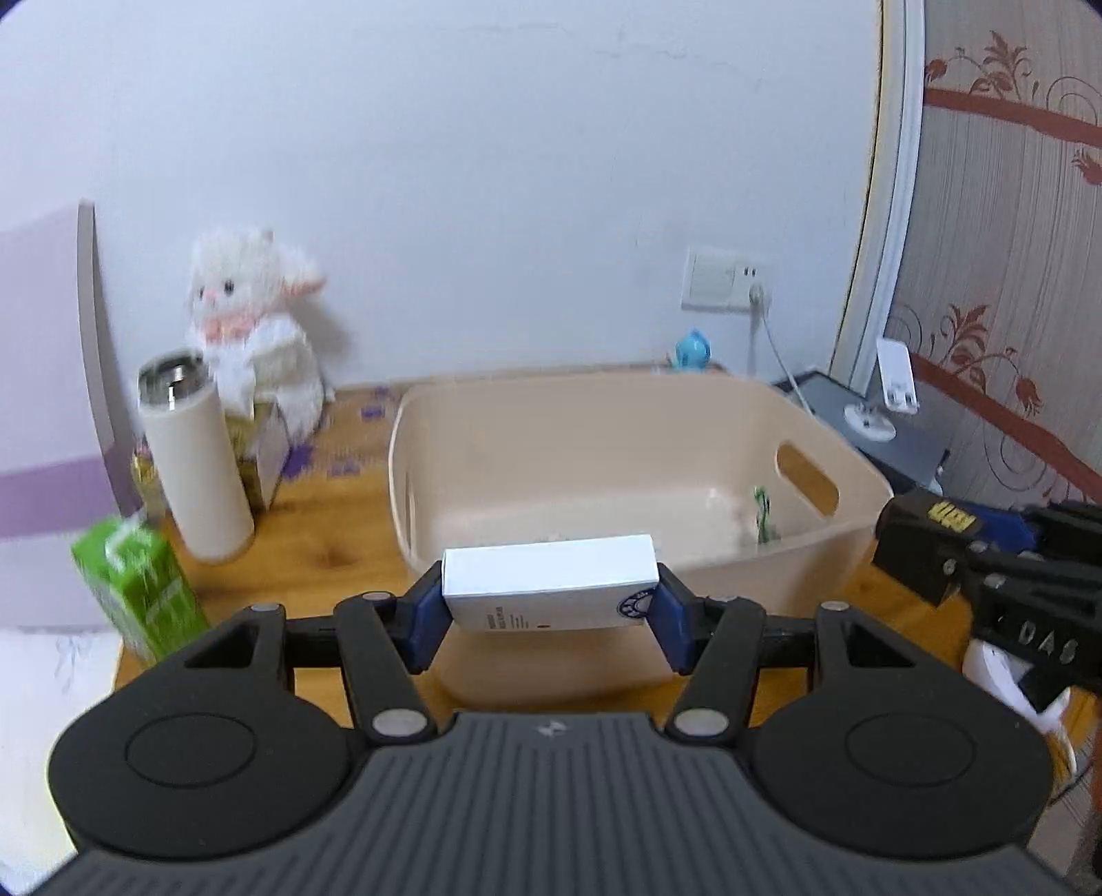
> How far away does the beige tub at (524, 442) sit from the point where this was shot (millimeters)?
404
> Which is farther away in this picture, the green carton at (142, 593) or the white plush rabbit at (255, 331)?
white plush rabbit
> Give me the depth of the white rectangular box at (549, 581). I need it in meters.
0.131
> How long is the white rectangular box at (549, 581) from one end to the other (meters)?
0.057
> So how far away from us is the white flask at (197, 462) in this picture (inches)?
11.9
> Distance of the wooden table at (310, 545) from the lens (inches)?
14.8
